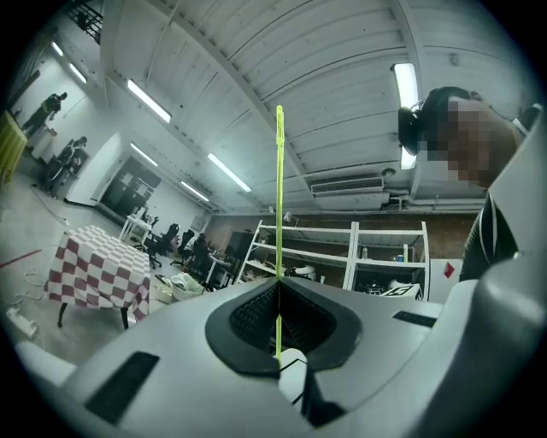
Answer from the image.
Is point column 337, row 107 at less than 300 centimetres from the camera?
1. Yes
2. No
1
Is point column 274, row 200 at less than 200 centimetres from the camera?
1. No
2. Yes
1
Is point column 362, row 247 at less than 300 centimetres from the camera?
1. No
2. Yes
2
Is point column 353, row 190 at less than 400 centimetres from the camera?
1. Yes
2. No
1
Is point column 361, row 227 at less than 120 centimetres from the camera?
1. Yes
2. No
2
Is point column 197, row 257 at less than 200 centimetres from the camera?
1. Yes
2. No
2
